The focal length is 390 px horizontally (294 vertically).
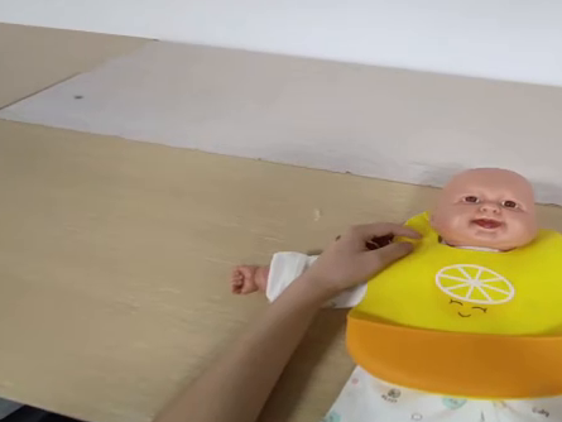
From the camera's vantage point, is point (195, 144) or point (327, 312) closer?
point (327, 312)

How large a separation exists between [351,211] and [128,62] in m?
0.712

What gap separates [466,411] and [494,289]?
0.393ft

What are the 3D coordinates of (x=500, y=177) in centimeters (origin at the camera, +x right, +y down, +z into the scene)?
(21.5, -4.3, 35.6)

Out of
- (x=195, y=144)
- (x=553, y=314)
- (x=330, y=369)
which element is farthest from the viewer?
(x=195, y=144)

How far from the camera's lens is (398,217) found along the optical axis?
48.6cm

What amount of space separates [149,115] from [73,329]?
18.52 inches

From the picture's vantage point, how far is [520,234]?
0.332 m

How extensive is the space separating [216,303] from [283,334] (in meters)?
0.126

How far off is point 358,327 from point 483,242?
0.150 metres

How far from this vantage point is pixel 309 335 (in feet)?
1.333

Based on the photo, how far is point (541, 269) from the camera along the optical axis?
0.321m

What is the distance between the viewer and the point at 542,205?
1.451 feet

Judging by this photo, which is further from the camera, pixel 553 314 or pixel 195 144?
pixel 195 144

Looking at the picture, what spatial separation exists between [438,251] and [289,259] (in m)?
0.160

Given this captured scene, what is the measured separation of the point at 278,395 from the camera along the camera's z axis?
15.30 inches

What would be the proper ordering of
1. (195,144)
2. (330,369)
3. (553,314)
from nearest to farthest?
(553,314) → (330,369) → (195,144)

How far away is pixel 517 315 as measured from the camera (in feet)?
0.955

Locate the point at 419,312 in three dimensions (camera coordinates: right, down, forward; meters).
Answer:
(0.114, 0.116, 0.328)

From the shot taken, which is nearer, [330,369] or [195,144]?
[330,369]

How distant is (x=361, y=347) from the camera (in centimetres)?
32.6

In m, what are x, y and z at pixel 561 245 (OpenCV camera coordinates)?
(0.279, 0.052, 0.341)

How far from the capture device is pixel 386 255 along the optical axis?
1.269 feet
